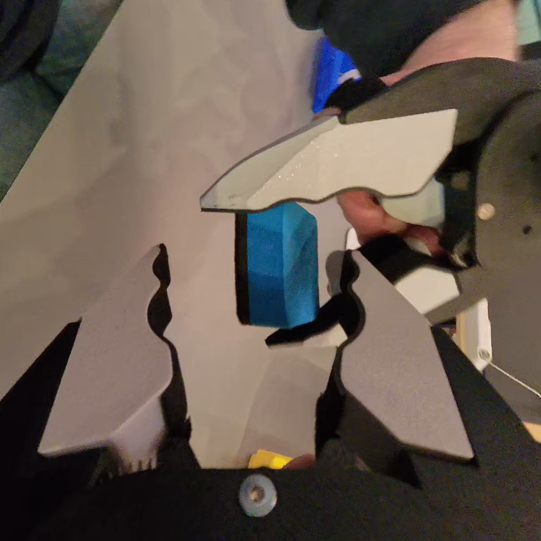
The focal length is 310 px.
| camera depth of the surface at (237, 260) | 0.123 m |
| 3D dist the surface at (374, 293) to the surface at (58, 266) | 0.236 m |
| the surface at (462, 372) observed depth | 0.077 m |
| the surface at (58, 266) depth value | 0.234 m |
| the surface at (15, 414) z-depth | 0.061 m |
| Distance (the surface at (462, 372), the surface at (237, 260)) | 0.080 m |
